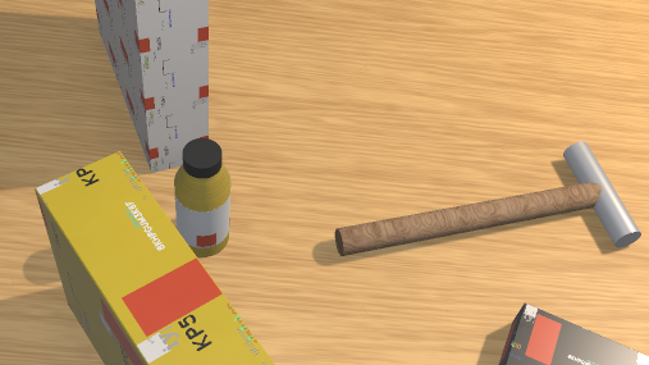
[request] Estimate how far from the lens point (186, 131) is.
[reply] About 28.1 inches.
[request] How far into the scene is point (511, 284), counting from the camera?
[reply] About 28.1 inches.
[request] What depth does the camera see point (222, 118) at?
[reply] About 31.2 inches.
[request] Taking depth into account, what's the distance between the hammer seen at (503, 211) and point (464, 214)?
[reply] About 1.6 inches.
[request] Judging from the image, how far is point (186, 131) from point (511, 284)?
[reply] About 12.7 inches.
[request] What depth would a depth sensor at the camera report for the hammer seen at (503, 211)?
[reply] About 28.8 inches.
